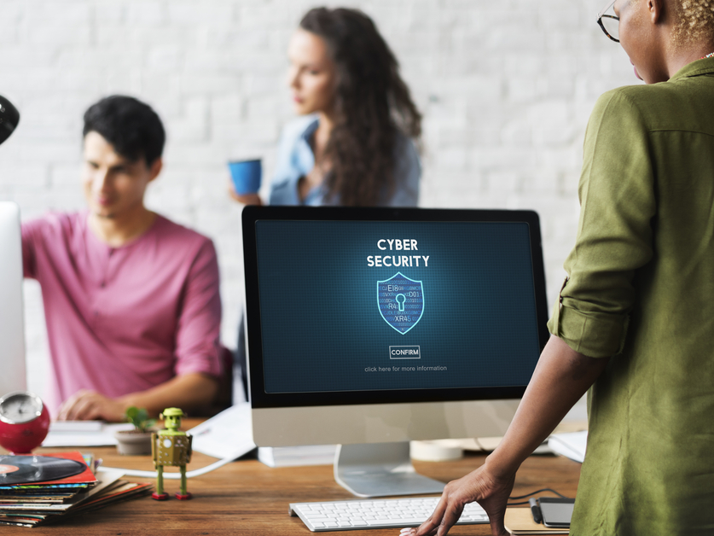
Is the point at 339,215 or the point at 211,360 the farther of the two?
the point at 211,360

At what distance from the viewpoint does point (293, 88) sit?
8.86 feet

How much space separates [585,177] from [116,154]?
6.65ft

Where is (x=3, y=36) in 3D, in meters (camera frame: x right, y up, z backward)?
(-1.30, 0.85, -2.62)

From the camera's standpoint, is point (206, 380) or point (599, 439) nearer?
point (599, 439)

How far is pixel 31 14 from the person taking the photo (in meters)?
2.63

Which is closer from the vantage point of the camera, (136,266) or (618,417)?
(618,417)

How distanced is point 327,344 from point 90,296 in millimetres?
1613

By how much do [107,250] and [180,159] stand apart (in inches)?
17.5

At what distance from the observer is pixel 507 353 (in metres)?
1.21

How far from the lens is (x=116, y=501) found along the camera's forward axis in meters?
1.02

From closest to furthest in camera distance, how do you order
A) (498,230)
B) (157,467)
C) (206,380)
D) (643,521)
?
1. (643,521)
2. (157,467)
3. (498,230)
4. (206,380)

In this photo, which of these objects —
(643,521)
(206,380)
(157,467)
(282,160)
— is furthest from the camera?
(282,160)

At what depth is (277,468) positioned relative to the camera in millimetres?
1287

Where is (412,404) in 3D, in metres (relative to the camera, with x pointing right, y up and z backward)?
(0.09, -0.22, -1.15)

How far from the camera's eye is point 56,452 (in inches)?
50.3

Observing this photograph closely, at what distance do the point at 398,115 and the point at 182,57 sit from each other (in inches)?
33.1

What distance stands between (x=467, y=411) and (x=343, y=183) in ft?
5.15

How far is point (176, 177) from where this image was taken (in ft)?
8.73

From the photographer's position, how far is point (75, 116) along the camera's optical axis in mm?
2631

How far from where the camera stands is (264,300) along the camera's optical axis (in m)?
1.13

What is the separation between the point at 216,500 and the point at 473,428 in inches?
16.7

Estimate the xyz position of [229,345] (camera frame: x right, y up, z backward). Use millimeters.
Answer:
(-487, -294, -2709)
